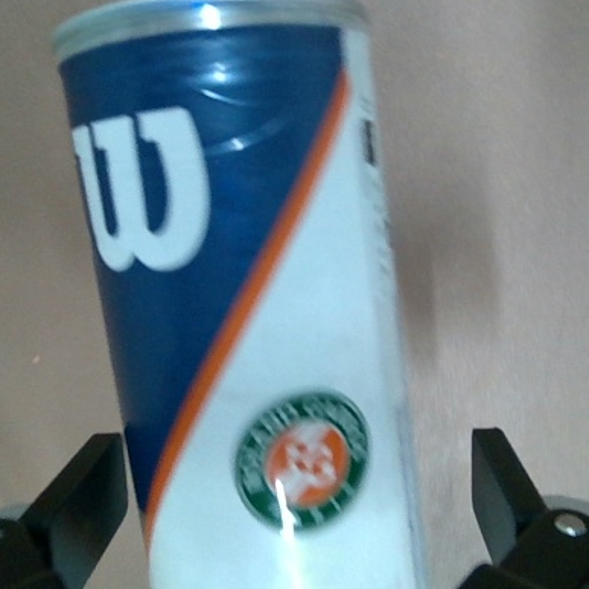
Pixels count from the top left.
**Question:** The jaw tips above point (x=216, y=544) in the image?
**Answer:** Yes.

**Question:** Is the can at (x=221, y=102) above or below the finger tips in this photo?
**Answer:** Above.

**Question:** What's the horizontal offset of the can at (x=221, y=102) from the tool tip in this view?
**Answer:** 11 millimetres to the left.

